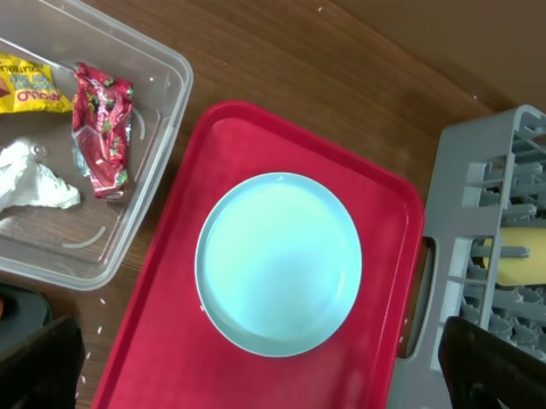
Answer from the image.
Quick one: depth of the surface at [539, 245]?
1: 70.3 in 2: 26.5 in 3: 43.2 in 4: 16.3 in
4
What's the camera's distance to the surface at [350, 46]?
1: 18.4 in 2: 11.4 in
1
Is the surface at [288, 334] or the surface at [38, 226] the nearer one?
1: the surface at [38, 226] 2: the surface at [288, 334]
1
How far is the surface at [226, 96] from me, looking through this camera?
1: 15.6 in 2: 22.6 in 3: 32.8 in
1
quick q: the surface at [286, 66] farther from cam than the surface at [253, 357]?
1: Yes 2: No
1
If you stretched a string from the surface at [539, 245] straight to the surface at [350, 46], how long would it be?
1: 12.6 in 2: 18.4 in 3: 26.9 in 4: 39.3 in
1
